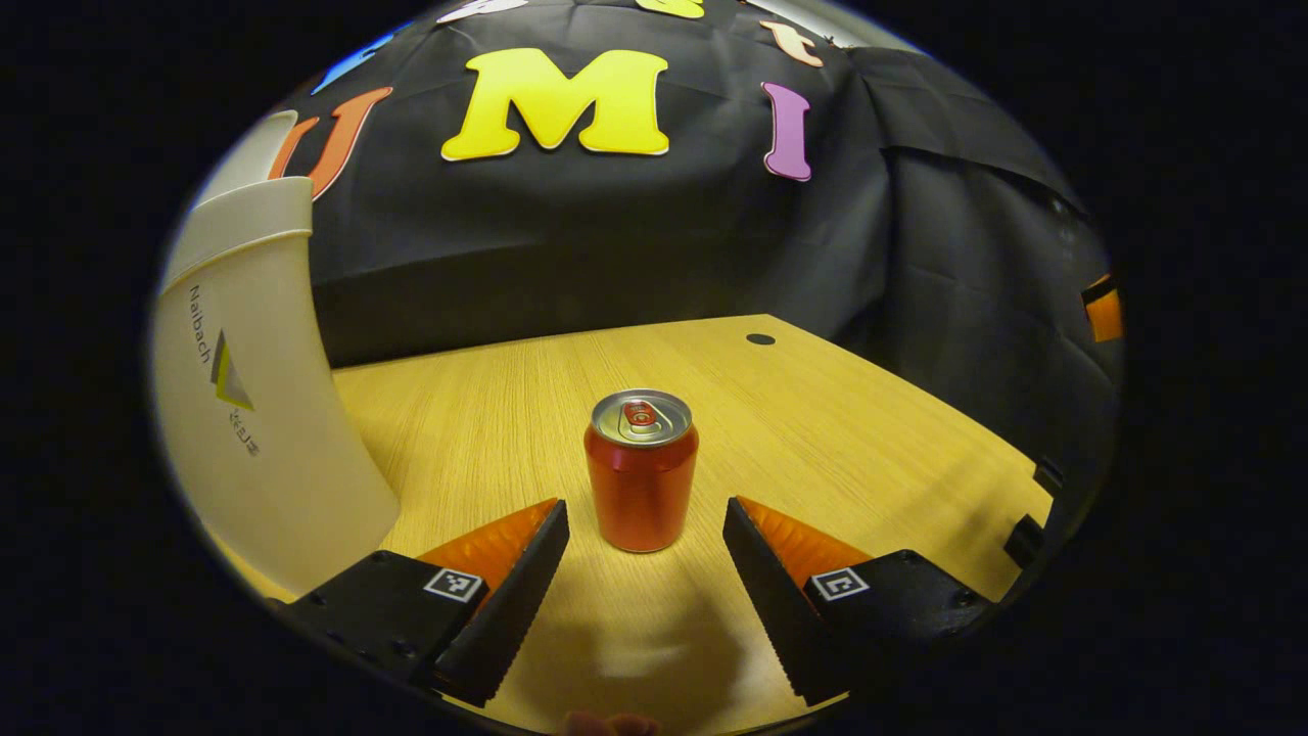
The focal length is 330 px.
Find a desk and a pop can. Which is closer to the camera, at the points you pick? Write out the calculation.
Desk: at (869, 440), depth ≈ 29.6 cm
Pop can: at (641, 470), depth ≈ 15.1 cm
Compare the depths: 15.1 < 29.6
Closer to the camera: pop can
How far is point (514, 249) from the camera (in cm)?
42.7
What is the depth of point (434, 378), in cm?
40.6
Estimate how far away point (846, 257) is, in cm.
64.8
